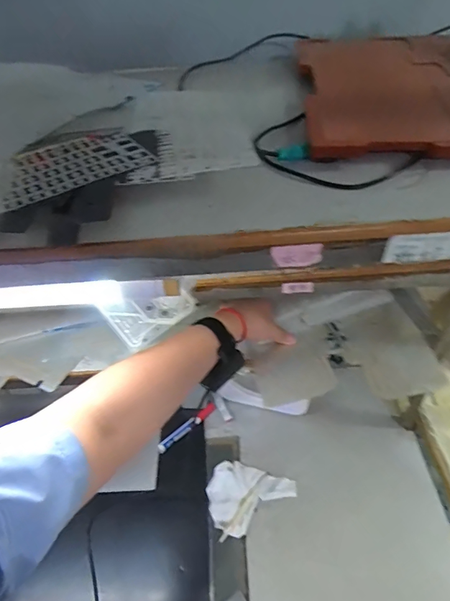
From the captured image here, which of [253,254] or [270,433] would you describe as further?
[270,433]

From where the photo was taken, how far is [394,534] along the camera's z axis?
691 mm

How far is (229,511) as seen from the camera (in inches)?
27.76

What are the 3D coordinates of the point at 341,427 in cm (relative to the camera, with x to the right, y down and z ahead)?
(22.9, 25.0, 81.8)

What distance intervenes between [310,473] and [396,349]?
0.985 feet

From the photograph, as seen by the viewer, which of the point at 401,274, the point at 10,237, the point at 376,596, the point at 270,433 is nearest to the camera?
the point at 10,237

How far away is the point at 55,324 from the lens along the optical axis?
701mm

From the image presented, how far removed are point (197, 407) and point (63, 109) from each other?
61.2 cm

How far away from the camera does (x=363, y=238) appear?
29.6 centimetres

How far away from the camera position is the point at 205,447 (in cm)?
81.3

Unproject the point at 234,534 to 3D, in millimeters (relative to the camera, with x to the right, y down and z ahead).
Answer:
(16, 388, 689)

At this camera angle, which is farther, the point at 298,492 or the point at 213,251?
the point at 298,492

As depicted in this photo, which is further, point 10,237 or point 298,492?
point 298,492

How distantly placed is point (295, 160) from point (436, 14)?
499 mm

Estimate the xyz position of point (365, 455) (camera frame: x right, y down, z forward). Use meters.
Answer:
(0.261, 0.287, 0.769)

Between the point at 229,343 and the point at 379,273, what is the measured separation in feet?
0.71

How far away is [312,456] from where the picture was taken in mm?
796

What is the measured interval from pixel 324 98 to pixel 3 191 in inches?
12.18

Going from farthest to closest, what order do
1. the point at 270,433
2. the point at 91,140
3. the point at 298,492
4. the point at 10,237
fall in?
the point at 270,433 → the point at 298,492 → the point at 91,140 → the point at 10,237

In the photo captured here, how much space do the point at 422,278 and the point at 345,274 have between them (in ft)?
0.35

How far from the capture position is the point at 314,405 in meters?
0.85

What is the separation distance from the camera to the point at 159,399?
0.47 meters

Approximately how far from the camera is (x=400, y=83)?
44.3 cm
